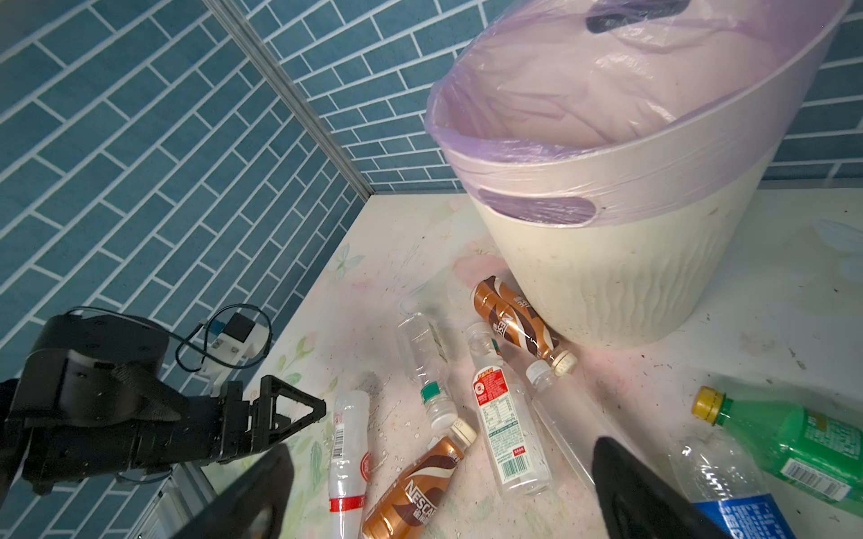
Should a planner that only sees the left half of the picture be able to grasp the blue-capped bottle @ [720, 478]? No.
In a top-to-bottom list of what's in the photo, would the brown bottle @ [402, 511] be placed after the yellow cap @ [708, 399]? Yes.
If the blue-capped bottle @ [720, 478] and the brown bottle @ [402, 511] are sorted by x with reverse=False, which ends up last, the blue-capped bottle @ [720, 478] or the brown bottle @ [402, 511]? The blue-capped bottle.
Which way could the yellow cap @ [708, 399] slide in the image and risk hitting the brown bottle @ [402, 511], right or left? Left.
